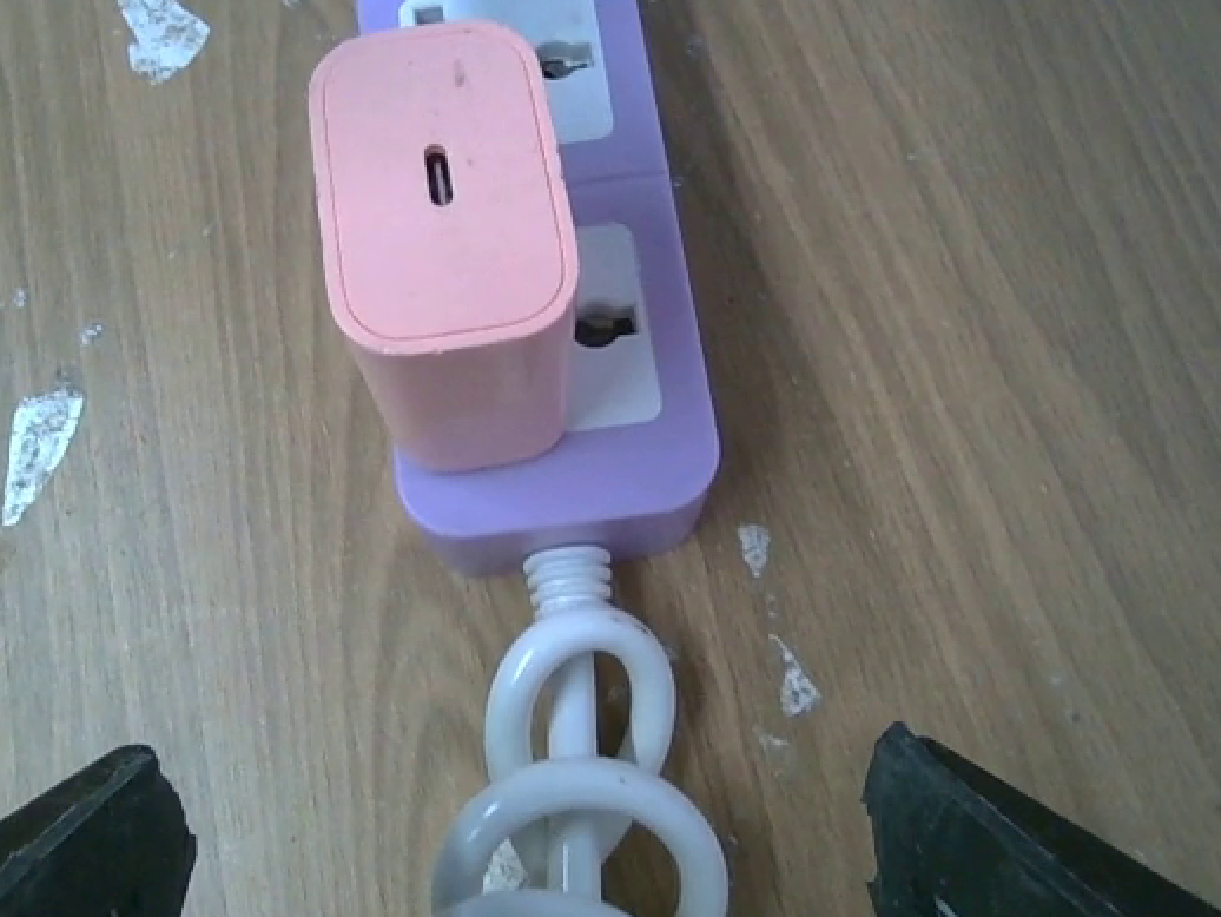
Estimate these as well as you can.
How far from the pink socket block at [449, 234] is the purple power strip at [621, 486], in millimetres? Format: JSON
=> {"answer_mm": 50}
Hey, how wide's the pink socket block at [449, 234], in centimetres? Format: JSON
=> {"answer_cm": 3}
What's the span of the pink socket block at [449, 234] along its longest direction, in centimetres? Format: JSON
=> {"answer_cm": 6}
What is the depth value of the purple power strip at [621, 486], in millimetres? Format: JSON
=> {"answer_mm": 135}
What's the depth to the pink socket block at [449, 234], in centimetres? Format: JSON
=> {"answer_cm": 10}
